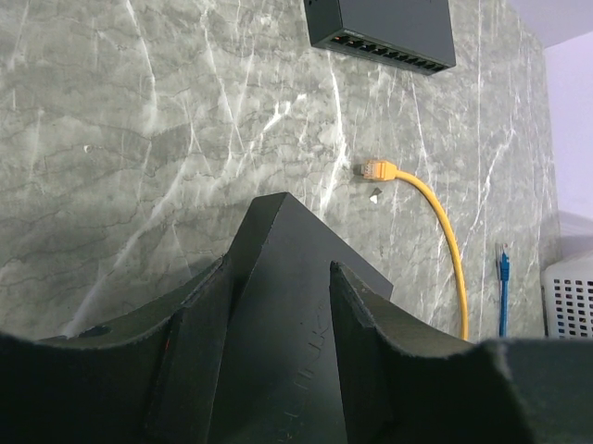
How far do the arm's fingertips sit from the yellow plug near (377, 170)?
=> 127 millimetres
